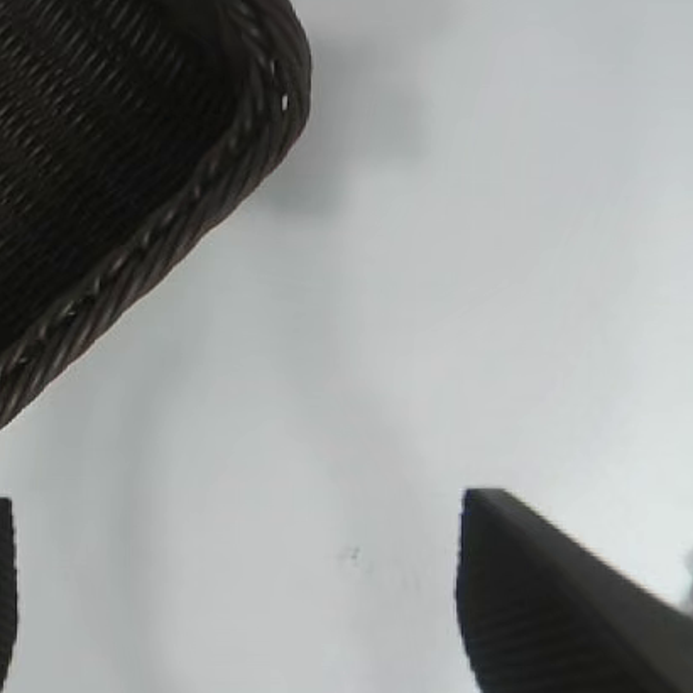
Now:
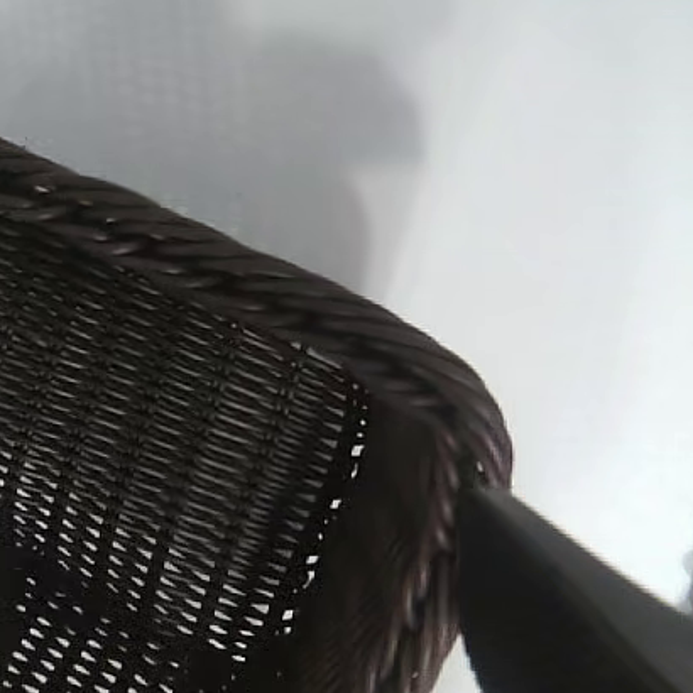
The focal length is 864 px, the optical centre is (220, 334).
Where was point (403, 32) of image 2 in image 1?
[408, 30]
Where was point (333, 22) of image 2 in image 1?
[338, 20]
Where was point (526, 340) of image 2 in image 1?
[529, 338]
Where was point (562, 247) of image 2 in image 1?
[565, 246]
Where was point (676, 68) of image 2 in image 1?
[681, 67]
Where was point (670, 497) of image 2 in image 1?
[671, 496]
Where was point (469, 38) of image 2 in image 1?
[474, 36]
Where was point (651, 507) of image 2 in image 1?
[653, 506]
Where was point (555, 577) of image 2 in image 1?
on the gripper
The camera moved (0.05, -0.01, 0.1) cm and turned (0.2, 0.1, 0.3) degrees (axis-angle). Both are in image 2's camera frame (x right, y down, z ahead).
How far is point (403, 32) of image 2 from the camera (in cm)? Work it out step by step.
Same point in image 1: (408, 30)
Lens distortion: small
With the camera's turn undone = (408, 30) rotated by (-0.2, -0.1, -0.3) degrees = (405, 33)
Parallax in x = 405 - 403 = 2 px, too small to triangulate
Depth by eye: about 33.9 cm
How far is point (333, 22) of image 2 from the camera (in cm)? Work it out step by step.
Same point in image 1: (338, 20)
Lens distortion: small
With the camera's turn undone = (338, 20) rotated by (-0.2, -0.1, -0.3) degrees = (335, 23)
Parallax in x = 335 - 333 = 2 px, too small to triangulate
Depth by eye: about 34.5 cm
